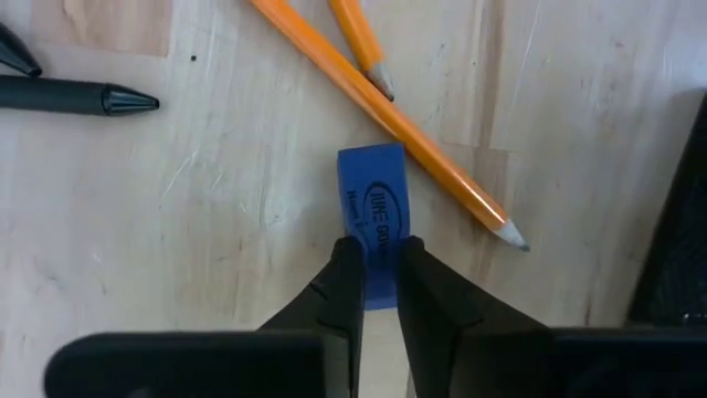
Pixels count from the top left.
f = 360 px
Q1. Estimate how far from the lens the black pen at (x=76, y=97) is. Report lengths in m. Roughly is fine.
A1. approximately 0.11 m

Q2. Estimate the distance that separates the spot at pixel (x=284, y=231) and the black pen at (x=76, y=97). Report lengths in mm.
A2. approximately 73 mm

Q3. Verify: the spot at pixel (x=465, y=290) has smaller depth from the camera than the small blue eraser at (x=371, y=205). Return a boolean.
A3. true

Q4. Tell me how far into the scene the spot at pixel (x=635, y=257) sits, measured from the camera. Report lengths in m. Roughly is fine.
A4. approximately 0.12 m

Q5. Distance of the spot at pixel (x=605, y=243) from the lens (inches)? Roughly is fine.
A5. approximately 5 in

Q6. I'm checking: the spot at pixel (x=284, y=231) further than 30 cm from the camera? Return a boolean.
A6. false

